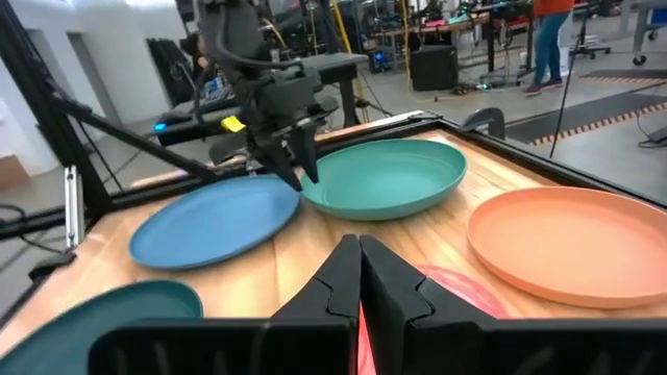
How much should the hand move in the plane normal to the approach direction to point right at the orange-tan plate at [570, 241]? Right 23.5 cm; down 11.5 cm.
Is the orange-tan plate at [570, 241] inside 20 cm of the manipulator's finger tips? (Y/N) N.
